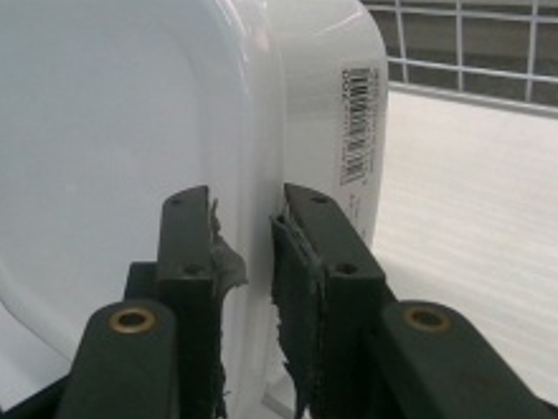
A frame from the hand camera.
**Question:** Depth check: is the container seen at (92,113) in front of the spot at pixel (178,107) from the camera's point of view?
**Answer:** No

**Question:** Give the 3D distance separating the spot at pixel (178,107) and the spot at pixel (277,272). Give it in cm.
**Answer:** ~4.8 cm

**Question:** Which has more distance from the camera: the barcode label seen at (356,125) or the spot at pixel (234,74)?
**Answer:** The barcode label seen at (356,125)

